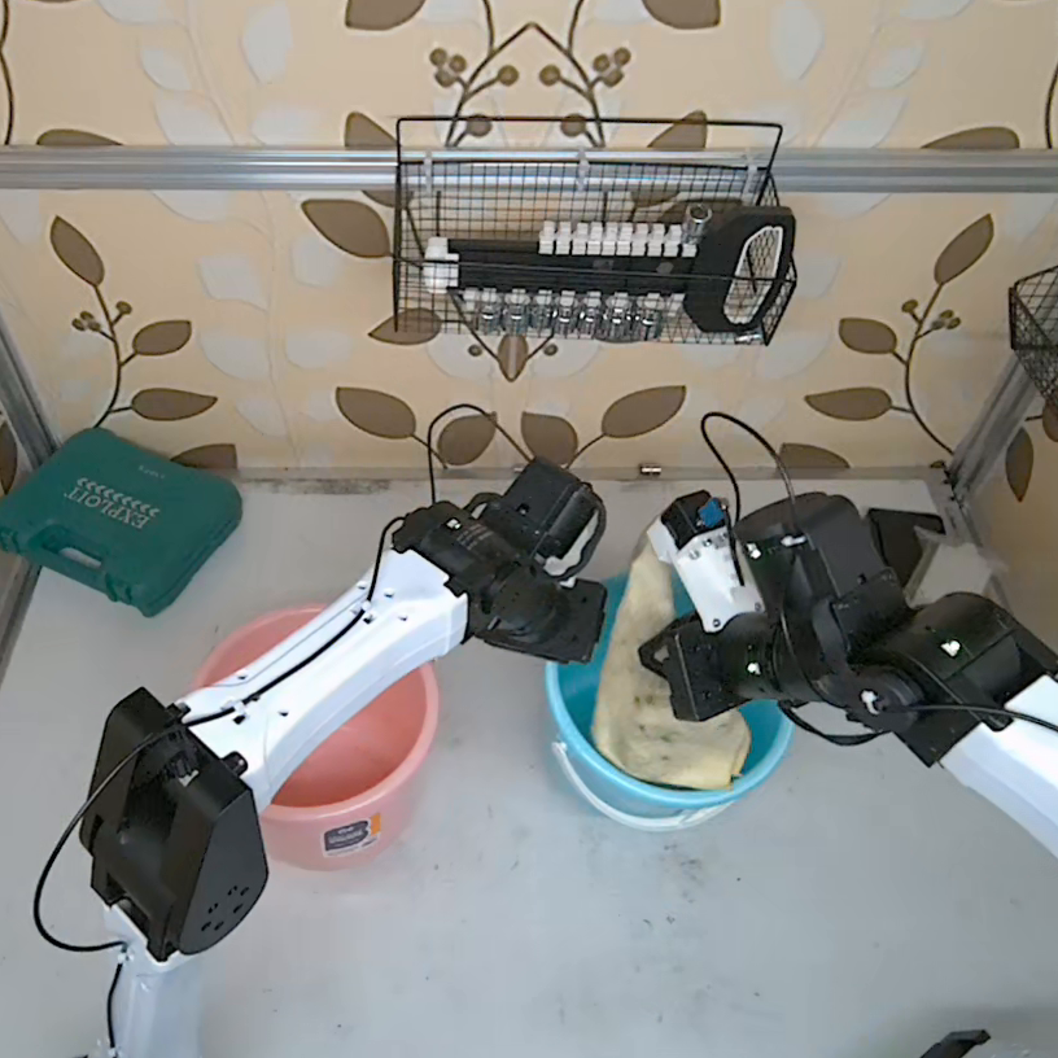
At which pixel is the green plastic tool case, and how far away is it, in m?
(139, 520), 1.109 m
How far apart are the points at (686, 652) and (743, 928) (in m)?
0.387
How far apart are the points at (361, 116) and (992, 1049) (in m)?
0.920
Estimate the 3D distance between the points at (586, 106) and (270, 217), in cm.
33.5
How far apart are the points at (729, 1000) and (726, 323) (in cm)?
60.9
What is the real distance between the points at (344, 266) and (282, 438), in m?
0.271
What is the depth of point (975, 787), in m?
0.489
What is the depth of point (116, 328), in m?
1.102
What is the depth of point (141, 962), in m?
0.545
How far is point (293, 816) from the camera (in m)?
0.778
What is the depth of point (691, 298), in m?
0.868
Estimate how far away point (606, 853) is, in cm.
91.4
